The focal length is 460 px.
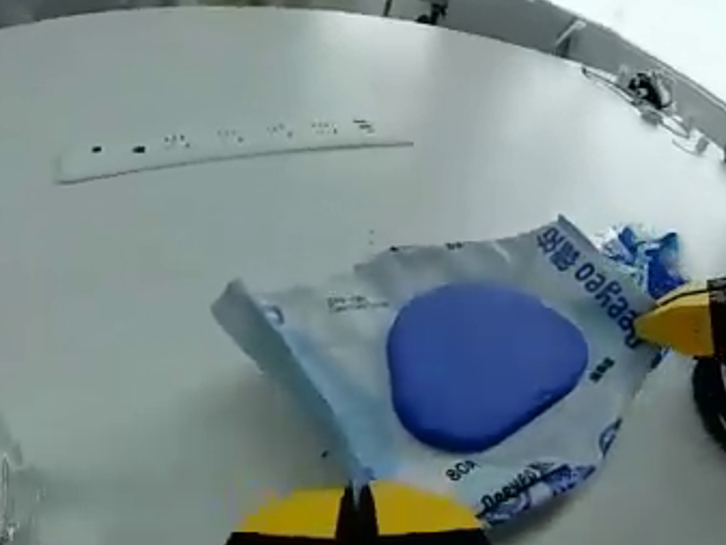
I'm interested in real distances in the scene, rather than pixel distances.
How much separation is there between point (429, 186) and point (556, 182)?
0.166m

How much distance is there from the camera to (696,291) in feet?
0.607

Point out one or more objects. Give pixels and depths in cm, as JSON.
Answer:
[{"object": "blue pouch", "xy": [457, 367], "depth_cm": 16.5}]

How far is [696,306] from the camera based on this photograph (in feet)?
0.554

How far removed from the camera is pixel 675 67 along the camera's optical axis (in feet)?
5.498

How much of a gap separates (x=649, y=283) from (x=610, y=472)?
166 mm

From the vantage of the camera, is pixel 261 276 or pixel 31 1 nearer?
pixel 261 276

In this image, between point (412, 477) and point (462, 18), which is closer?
point (412, 477)

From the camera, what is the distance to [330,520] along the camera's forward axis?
9.1 cm

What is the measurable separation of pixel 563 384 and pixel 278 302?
0.409 feet

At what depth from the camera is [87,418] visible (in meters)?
0.147

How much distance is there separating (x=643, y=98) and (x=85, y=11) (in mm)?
1706

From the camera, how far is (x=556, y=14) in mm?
2124

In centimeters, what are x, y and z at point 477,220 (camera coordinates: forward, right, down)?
(32.2, 8.3, -3.8)

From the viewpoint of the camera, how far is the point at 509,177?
1.304 ft

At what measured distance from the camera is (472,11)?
259.4 centimetres

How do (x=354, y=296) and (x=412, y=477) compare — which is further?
(x=354, y=296)

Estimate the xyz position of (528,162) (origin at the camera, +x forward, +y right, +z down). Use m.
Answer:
(0.439, 0.171, -0.114)
